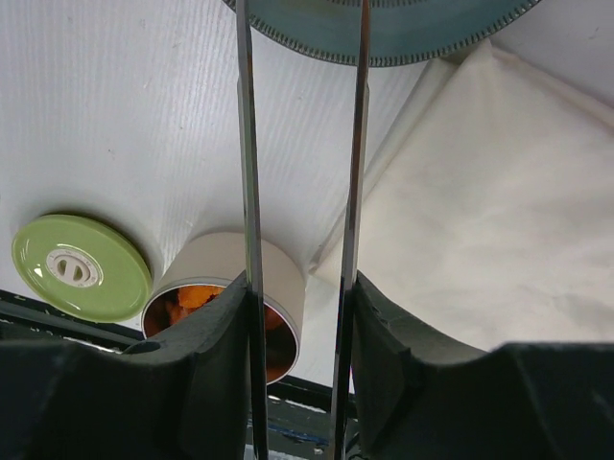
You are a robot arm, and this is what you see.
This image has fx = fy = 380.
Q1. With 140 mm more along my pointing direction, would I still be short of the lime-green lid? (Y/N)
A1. N

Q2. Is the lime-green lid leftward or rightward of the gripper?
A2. left

